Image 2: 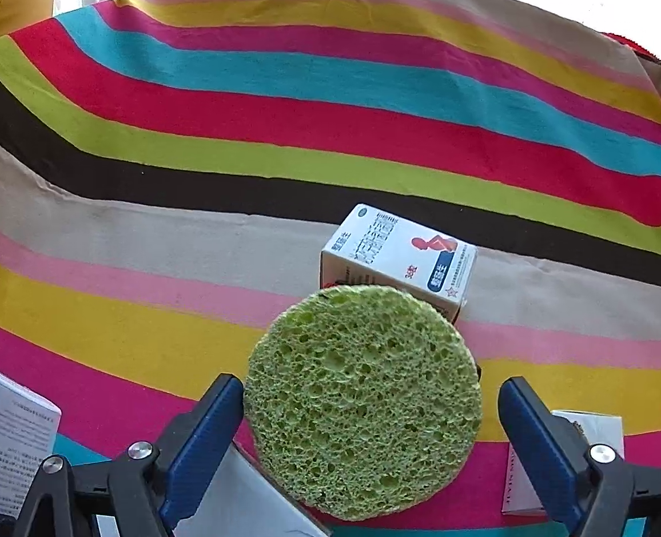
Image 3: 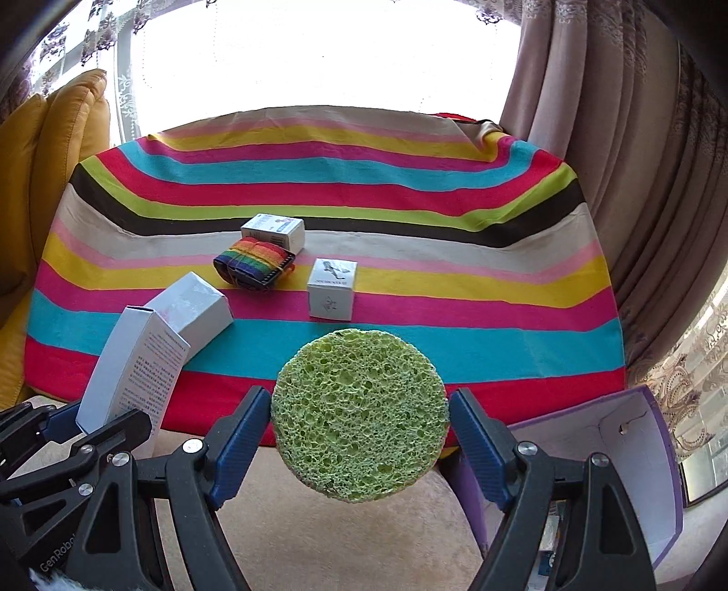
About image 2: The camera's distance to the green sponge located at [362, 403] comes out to 10.2 cm.
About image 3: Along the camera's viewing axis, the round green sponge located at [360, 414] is 10.7 cm out.
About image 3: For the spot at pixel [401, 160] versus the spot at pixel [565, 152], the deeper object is the spot at pixel [401, 160].
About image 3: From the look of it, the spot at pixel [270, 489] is 15.0 cm from the camera.
